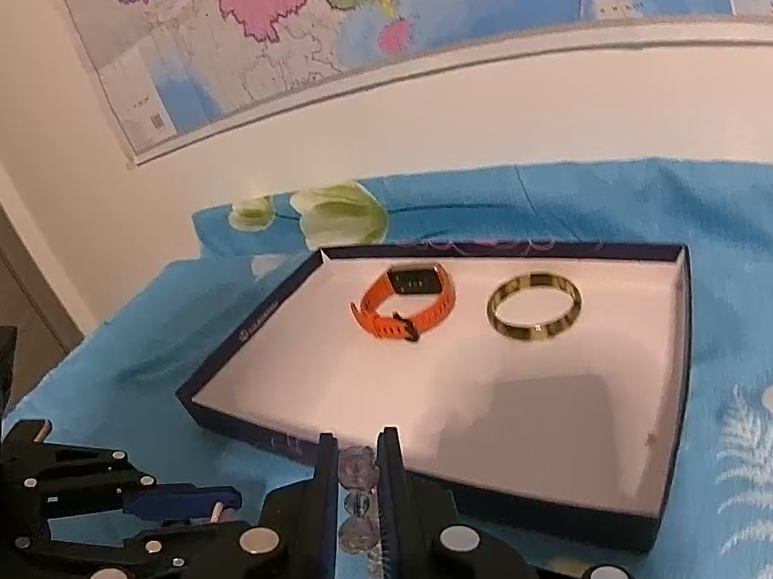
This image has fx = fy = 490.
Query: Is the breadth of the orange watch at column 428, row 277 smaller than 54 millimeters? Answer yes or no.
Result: no
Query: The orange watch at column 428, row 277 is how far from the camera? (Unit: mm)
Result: Estimated at 341 millimeters.
